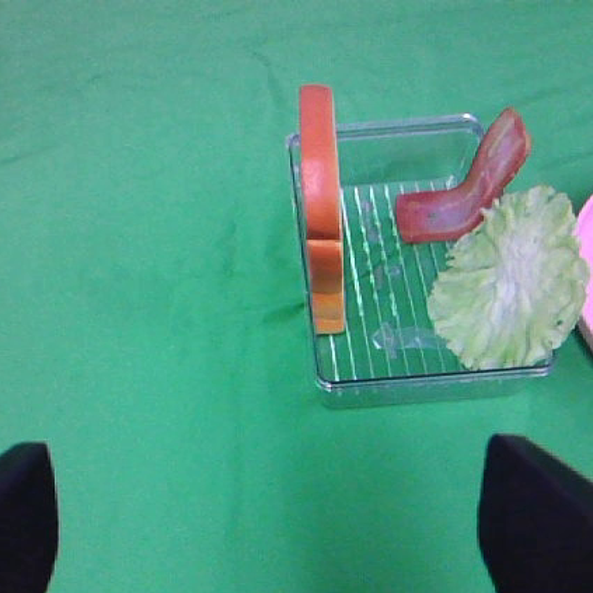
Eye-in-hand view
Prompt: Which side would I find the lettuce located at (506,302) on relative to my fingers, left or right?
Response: Right

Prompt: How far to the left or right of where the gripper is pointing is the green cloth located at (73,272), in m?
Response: 0.127 meters left

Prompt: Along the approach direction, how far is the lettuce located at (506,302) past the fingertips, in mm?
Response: About 291 millimeters

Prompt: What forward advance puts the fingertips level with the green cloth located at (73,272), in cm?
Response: About 35.6 centimeters

